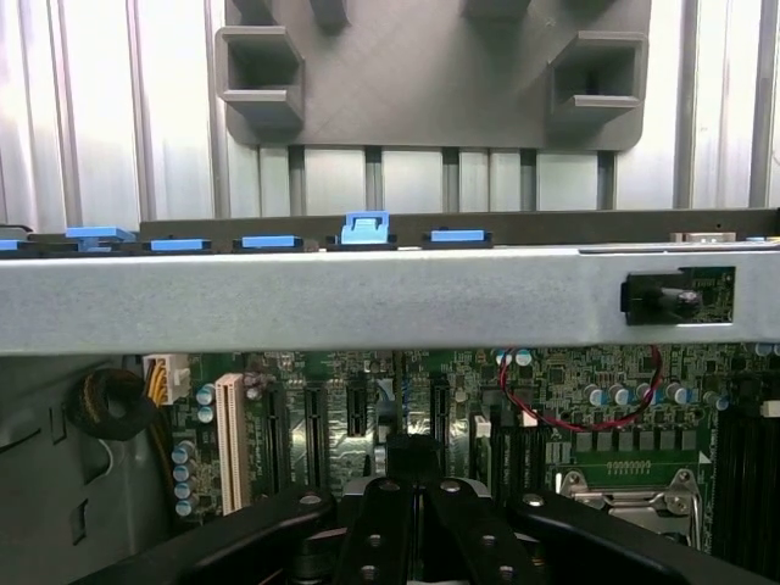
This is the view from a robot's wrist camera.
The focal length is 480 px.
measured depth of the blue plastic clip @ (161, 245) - 0.103 m
